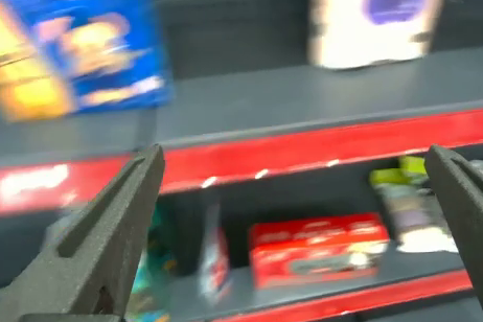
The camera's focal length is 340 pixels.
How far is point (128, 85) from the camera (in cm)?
38.2
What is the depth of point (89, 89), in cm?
37.9
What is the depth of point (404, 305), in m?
1.052
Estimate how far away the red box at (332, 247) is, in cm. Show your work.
Actual span ≈ 25.2 cm
Edge pixels: (250, 256), (387, 242)
Span in the image = √((387 − 250)² + (256 − 242)²) = 138 px
Distance from the camera = focal length × actual span ÷ span in the image = 340 × 25.2 ÷ 138 = 62.1 cm
